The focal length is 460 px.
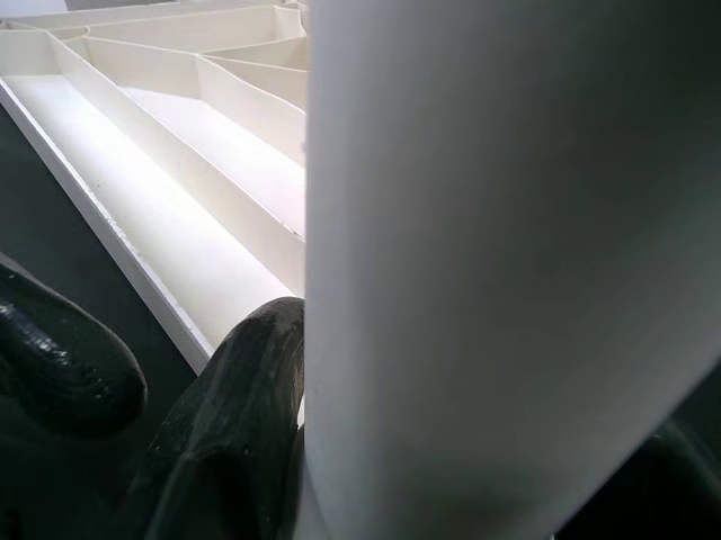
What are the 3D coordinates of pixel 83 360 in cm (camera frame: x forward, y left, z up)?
(8.3, 5.0, -1.7)

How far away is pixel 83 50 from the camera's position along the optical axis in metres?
0.28

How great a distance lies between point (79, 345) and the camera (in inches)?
3.30

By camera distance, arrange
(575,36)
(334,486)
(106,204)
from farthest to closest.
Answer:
(106,204) → (334,486) → (575,36)

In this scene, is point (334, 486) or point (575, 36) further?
point (334, 486)

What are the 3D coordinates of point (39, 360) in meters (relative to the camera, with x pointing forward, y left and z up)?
(0.081, 0.057, -0.017)

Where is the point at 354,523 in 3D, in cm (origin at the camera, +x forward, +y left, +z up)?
(6.0, 0.1, -3.4)

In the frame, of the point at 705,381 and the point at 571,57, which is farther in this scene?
the point at 705,381

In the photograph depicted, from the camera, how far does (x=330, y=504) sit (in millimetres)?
61

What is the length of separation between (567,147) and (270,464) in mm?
53

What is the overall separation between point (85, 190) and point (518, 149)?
0.17 m

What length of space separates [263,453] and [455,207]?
4.1 cm

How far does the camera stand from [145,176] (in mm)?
200

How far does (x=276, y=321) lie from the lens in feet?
0.25

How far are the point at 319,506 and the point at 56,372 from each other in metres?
0.05

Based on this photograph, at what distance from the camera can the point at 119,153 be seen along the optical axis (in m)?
0.21

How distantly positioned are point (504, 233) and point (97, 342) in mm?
78

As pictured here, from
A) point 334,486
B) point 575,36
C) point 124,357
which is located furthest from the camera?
point 124,357

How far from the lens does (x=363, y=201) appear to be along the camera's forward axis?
51 mm

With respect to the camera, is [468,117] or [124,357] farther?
[124,357]

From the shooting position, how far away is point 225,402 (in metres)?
0.06

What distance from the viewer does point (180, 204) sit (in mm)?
185
